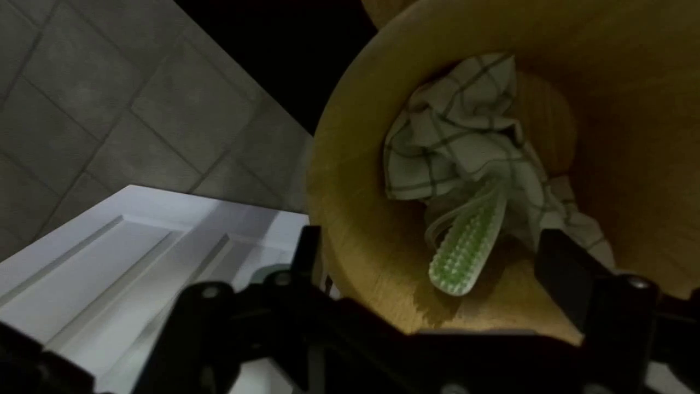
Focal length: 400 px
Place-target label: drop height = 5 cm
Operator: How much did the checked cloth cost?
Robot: Can't tell from the photo.
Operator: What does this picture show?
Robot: A robot's or hand-held gripper's dark jaws are over a round wooden container holding a checked cloth and a green and white bristled brush, with a white panelled surface and grey floor tiles to the left.
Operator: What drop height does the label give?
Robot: The label gives a drop height of 5 cm.
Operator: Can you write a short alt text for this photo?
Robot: A green and white brush and a checked cloth in a round wooden container, seen from above.
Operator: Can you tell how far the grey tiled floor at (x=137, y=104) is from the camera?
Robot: 1.259 meters
